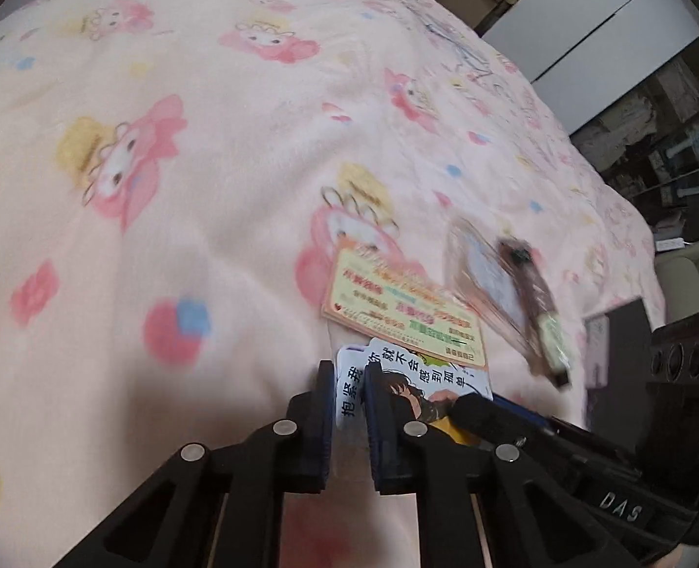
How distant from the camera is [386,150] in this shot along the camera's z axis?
205mm

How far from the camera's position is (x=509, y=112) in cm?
49.1

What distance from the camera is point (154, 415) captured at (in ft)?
0.30

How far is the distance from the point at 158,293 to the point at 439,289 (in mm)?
156

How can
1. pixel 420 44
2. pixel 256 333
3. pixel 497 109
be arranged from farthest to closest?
1. pixel 497 109
2. pixel 420 44
3. pixel 256 333

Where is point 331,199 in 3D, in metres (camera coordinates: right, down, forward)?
(-0.010, -0.047, 0.161)

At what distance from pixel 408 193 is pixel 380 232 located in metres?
0.05

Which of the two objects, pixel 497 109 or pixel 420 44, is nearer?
pixel 420 44

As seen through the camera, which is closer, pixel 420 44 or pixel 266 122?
pixel 266 122

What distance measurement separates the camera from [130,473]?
0.08 m

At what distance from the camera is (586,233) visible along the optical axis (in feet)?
1.07

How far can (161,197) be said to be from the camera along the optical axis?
11.4cm

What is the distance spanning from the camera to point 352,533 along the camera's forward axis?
107 mm

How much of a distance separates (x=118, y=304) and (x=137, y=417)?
4.6cm

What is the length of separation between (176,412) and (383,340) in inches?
3.90

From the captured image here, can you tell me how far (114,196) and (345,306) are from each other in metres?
0.13

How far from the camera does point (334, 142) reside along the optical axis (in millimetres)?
176

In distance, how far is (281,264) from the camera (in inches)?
5.34

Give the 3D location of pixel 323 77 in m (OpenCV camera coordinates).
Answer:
(-0.020, -0.159, 0.192)

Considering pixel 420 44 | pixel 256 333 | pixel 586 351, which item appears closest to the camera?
pixel 256 333

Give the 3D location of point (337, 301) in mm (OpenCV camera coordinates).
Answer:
(-6, 8, 143)

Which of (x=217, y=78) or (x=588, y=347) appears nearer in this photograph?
(x=217, y=78)
